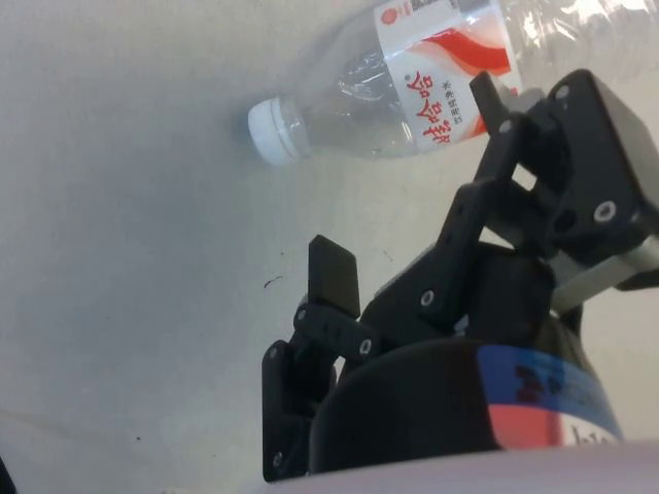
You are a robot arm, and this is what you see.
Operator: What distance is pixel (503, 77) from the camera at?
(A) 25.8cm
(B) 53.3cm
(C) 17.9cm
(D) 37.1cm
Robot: A
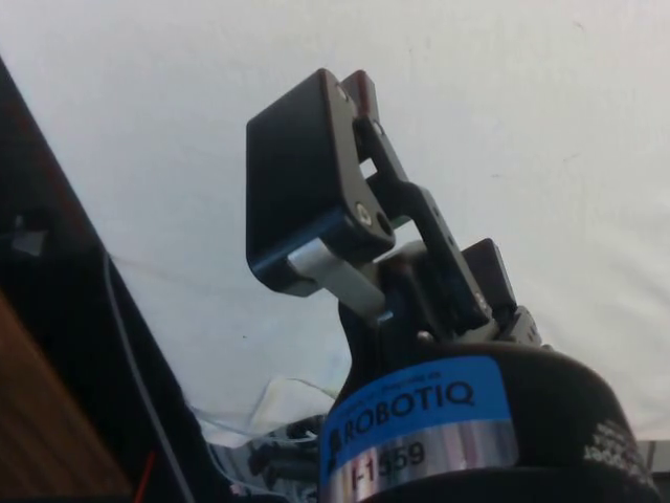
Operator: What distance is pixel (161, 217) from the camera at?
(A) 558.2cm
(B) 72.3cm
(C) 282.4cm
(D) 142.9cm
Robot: B
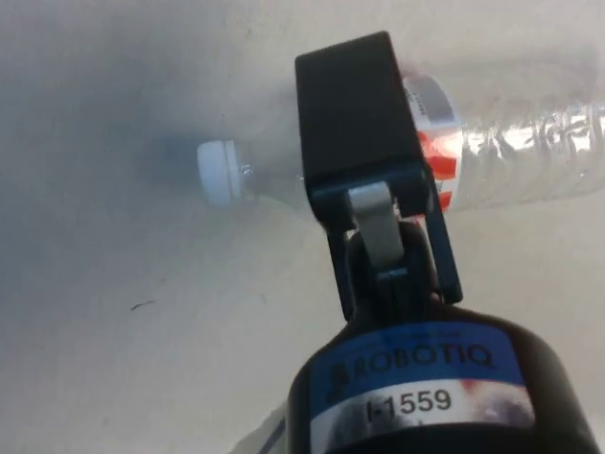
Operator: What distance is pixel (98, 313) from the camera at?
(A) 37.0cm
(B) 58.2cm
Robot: A
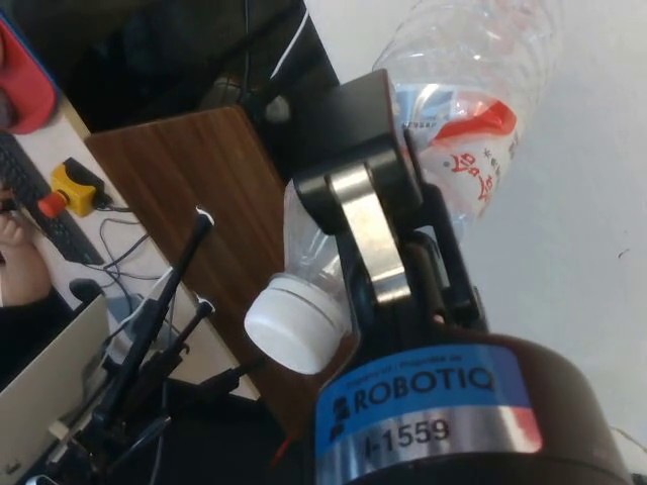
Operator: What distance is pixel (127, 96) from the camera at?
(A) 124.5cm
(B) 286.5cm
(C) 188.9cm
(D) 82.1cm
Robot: C
